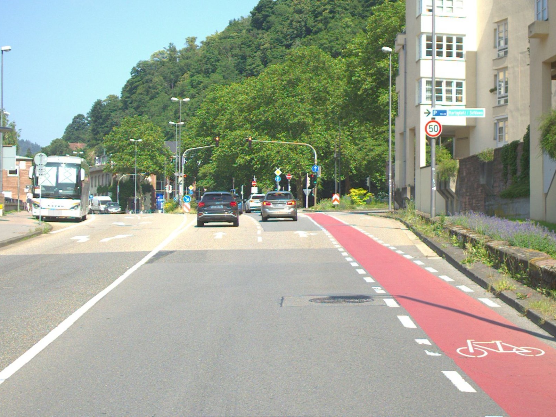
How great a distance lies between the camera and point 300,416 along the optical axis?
7952 mm

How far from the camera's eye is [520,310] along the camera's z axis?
47.1 feet

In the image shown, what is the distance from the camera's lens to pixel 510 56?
67166mm

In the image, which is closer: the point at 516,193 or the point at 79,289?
the point at 79,289

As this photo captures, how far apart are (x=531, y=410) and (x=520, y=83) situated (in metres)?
59.8

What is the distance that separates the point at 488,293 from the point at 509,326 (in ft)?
11.4

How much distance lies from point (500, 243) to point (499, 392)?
12.1 metres

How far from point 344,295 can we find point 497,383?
6950mm

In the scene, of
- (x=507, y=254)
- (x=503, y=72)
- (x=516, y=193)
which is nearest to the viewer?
(x=507, y=254)

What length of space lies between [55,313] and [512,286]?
5.91 m

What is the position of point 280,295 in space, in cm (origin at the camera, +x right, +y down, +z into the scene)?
(4, 120, 1658)

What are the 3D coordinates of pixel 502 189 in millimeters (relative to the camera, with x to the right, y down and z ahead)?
(10200, -863, 54141)

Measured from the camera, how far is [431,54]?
7199cm

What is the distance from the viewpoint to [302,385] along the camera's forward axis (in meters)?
9.25

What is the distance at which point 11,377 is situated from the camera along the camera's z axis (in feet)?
31.7

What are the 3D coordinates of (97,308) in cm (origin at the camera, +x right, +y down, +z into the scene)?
(-230, 127, 1519)

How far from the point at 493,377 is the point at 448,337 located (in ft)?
8.11

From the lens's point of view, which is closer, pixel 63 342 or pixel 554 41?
pixel 63 342

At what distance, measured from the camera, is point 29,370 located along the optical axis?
1006 cm

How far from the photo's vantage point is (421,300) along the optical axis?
1573 cm

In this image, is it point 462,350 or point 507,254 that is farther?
point 507,254

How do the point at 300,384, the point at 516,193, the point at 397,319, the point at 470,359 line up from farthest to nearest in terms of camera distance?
1. the point at 516,193
2. the point at 397,319
3. the point at 470,359
4. the point at 300,384

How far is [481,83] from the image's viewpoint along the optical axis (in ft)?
236
